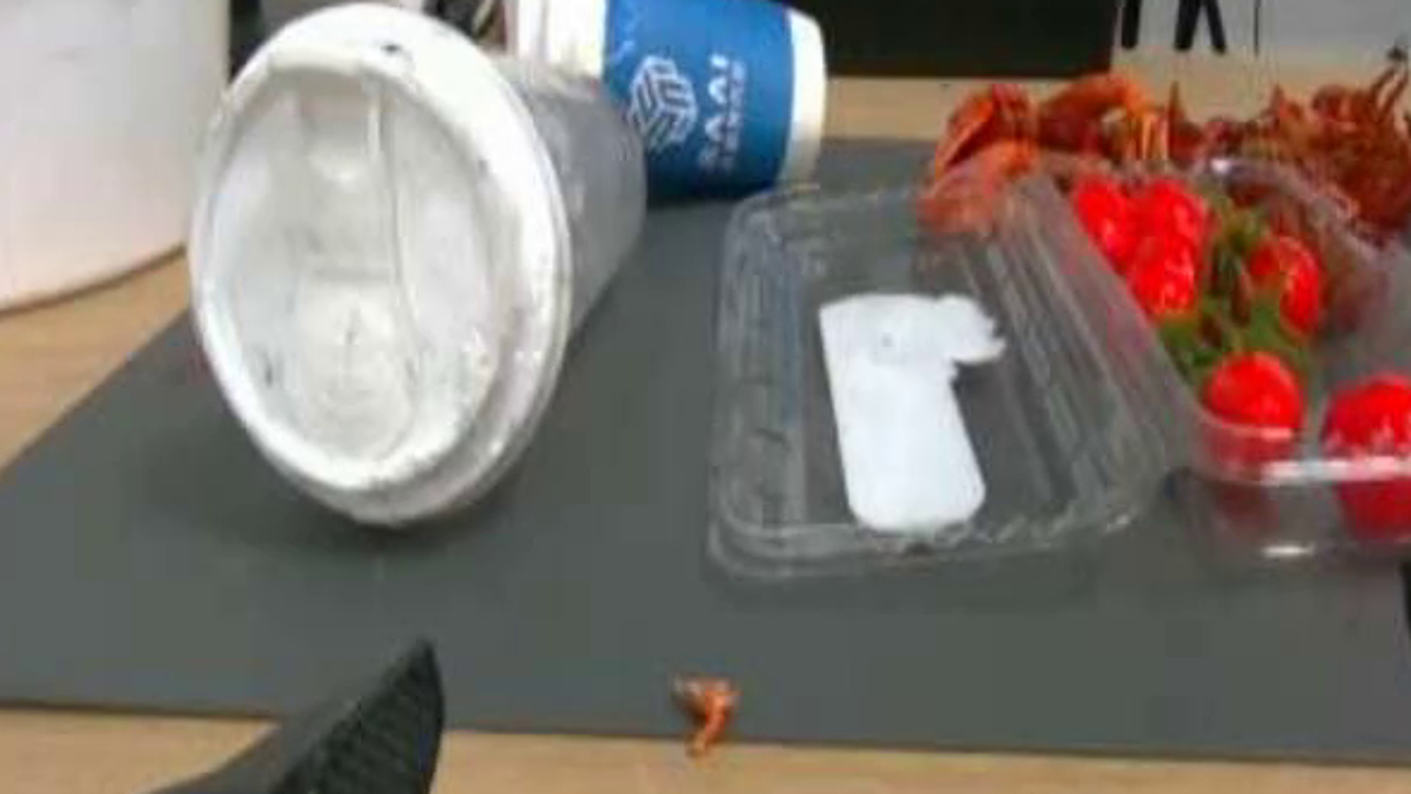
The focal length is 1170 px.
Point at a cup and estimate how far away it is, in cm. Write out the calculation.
Position in the image: (713, 65)
Edge pixels: (517, 1), (818, 146)
Size in pixels = √((818 - 517)² + (146 - 1)²) = 334 px
Actual size ≈ 12.6 cm
Distance = focal length · actual size / size in pixels = 1170 · 12.6 / 334 = 44.1 cm
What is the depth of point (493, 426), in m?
0.268
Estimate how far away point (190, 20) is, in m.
0.402
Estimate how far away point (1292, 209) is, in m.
0.422
